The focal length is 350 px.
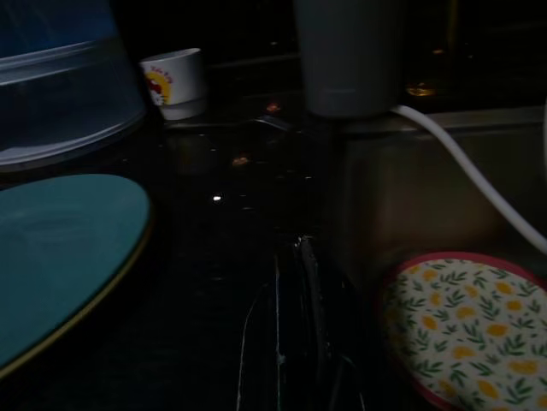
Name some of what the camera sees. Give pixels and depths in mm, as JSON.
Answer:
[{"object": "floral plate", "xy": [466, 335], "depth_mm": 363}]

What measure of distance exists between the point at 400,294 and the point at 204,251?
29.3cm

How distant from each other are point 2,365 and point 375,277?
39.0cm

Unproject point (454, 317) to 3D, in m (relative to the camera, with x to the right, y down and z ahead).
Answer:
(0.203, 0.131, 0.382)

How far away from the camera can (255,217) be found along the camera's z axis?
0.244 metres

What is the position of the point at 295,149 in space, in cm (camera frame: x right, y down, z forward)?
(2.2, -4.9, 33.6)

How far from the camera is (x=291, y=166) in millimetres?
307

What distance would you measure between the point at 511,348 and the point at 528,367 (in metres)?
0.020

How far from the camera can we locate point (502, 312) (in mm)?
374

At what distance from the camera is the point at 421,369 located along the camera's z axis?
34.2cm

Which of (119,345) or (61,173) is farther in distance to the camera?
(61,173)

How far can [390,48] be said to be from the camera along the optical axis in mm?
351

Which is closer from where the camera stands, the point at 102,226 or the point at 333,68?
the point at 102,226

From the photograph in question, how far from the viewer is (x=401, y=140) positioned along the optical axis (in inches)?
15.69

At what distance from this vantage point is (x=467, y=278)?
415 mm

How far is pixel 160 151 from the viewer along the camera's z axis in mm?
393

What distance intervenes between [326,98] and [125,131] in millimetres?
270
